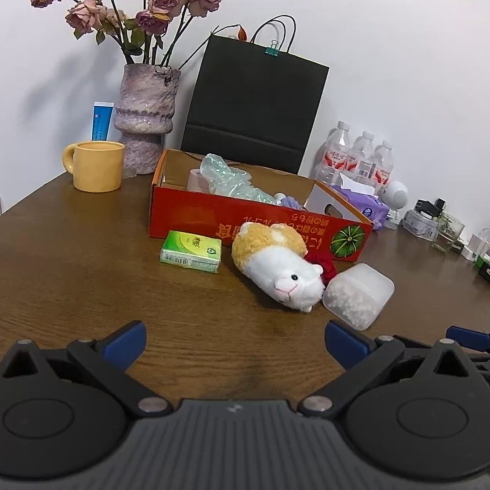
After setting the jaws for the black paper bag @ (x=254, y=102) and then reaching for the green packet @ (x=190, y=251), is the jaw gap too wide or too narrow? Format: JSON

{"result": "too wide"}

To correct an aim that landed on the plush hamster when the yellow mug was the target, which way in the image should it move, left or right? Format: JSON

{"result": "left"}

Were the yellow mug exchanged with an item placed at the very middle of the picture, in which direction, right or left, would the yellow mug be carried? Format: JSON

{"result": "right"}

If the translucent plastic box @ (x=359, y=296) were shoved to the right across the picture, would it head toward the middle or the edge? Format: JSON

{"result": "the edge"}

